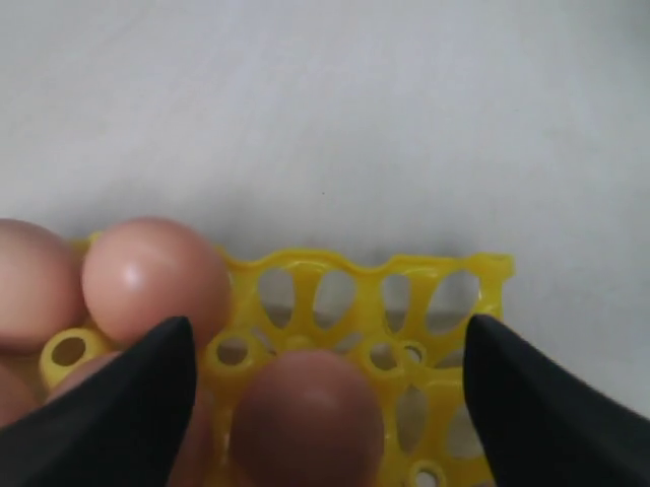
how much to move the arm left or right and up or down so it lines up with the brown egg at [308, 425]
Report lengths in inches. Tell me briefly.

Shift it 0.2 in to the left and 0.8 in down.

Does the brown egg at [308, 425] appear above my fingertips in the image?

No.

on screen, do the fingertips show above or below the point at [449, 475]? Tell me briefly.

The fingertips appear above the point at [449, 475] in the image.

